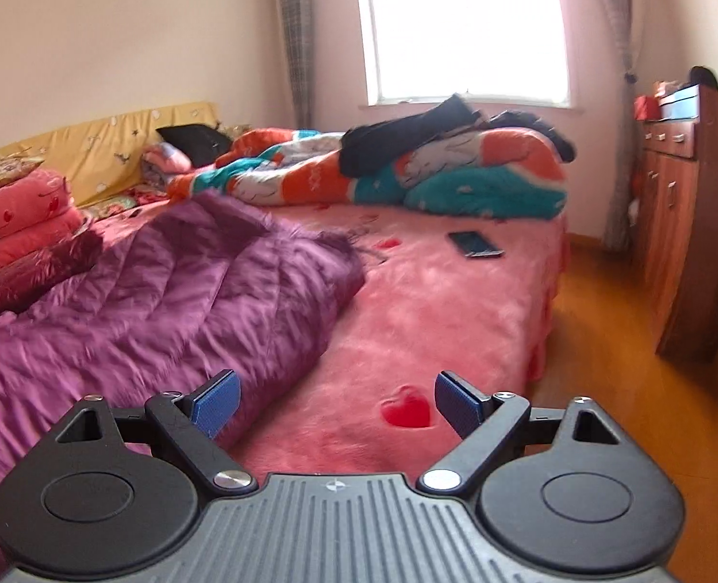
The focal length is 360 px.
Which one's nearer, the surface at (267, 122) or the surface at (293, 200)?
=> surface at (293, 200)
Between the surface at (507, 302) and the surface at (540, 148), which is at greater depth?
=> surface at (540, 148)
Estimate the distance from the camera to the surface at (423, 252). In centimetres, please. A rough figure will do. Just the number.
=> 56
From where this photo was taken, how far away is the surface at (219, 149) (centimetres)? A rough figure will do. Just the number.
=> 168
